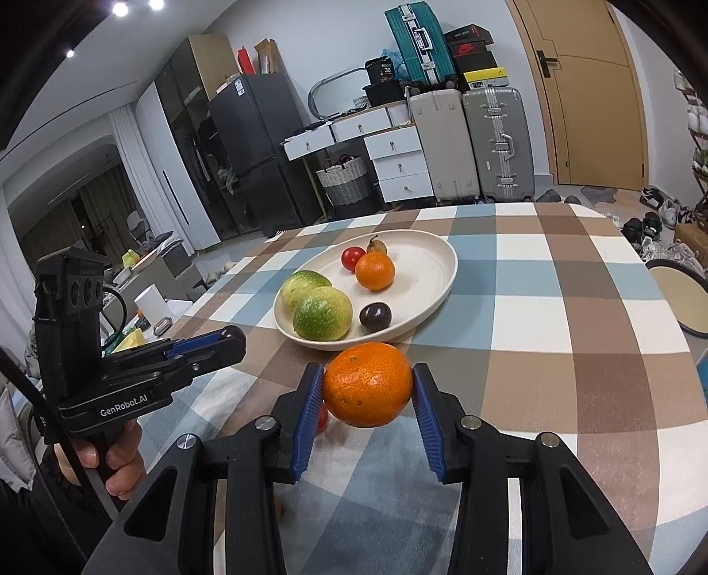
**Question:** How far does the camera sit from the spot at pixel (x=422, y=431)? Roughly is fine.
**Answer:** Around 9 cm.

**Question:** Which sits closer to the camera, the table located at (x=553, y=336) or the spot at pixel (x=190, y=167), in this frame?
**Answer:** The table located at (x=553, y=336).

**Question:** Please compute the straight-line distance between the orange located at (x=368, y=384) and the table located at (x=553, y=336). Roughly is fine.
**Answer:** Around 16 cm.

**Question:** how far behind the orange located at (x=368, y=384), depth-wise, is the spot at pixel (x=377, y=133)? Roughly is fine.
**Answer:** Around 134 cm.

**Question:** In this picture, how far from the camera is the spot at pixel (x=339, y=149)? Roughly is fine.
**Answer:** Around 198 cm.

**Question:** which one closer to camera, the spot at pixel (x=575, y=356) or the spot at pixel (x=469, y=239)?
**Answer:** The spot at pixel (x=575, y=356).

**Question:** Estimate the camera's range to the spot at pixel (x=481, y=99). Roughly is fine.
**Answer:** Around 105 cm.

